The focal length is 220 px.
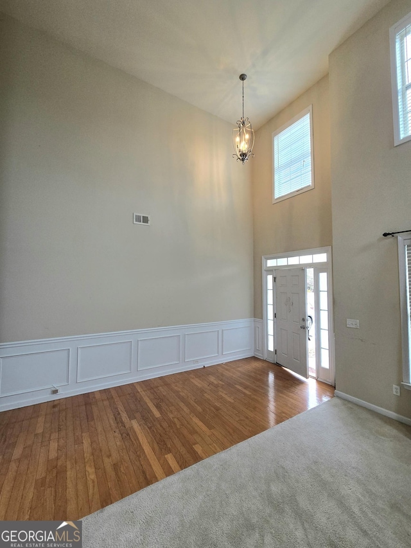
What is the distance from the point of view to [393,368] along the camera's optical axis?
8.94 ft

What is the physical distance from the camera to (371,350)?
294 centimetres

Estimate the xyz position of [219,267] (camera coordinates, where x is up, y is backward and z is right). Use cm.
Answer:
(14, -485, 30)

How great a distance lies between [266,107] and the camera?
15.4 feet

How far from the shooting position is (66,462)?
6.75 feet

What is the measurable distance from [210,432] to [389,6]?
18.7ft

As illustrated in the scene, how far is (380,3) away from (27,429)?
22.4ft

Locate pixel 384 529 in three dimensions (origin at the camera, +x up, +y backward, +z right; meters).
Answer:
(-1.69, -1.46, 1.18)

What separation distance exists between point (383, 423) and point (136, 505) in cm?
280

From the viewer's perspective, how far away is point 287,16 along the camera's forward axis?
302 cm

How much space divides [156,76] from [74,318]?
4421mm

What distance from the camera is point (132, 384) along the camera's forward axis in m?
3.71

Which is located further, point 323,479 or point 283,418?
point 283,418

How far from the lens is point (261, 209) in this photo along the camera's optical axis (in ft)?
17.3

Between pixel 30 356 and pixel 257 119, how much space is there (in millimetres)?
6251

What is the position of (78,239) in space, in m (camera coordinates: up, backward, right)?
(0.54, -3.41, -1.98)

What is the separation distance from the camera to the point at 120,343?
145 inches

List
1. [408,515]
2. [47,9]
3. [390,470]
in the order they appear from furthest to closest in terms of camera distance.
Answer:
[47,9], [390,470], [408,515]

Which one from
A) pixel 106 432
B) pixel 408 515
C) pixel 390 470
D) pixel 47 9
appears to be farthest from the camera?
pixel 47 9

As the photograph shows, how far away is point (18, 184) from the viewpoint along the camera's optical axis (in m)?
3.04

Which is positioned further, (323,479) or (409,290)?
(409,290)

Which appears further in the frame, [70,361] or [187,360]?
[187,360]

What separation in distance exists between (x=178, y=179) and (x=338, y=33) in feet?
10.5
